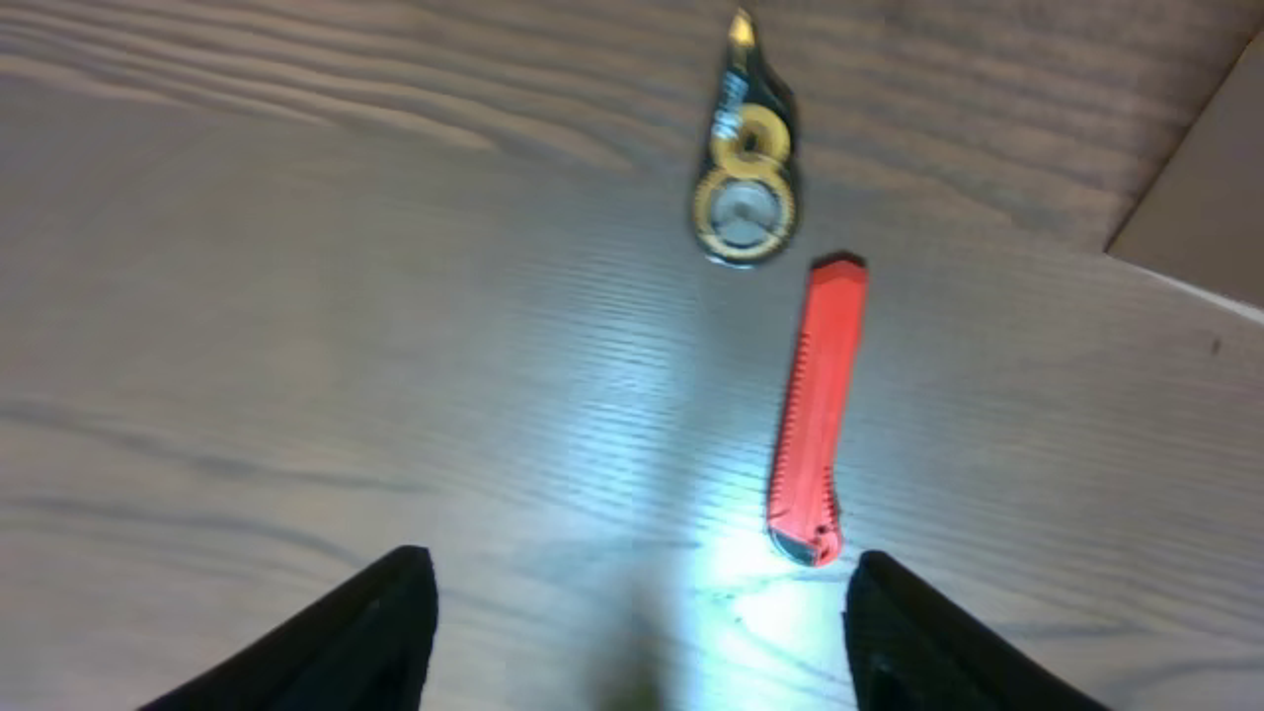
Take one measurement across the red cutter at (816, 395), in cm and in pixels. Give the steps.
Actual span ≈ 14.4 cm
Edge pixels: (801, 561), (829, 262)
Apparent span = sqrt((829 - 801)^2 + (561 - 262)^2) = 300 px
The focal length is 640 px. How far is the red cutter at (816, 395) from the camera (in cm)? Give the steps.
Distance = focal length * actual span / apparent span = 640 * 14.4 / 300 = 30.7 cm
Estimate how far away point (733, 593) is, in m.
0.342
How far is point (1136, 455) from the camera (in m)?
0.286
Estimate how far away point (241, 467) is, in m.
0.364
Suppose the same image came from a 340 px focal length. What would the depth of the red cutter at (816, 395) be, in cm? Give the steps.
Distance = focal length * actual span / apparent span = 340 * 14.4 / 300 = 16.3 cm
